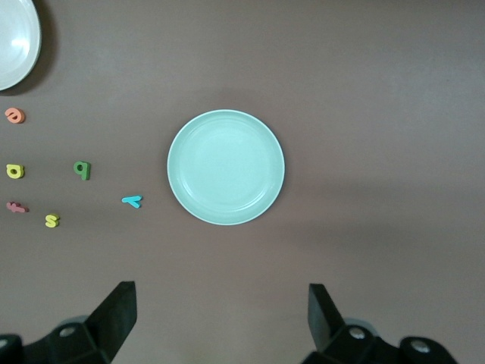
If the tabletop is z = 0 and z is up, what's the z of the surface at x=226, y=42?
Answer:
0.0 centimeters
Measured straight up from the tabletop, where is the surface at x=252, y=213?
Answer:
1.9 centimeters
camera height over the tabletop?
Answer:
51.5 centimeters
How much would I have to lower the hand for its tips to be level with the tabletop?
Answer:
36.9 centimeters
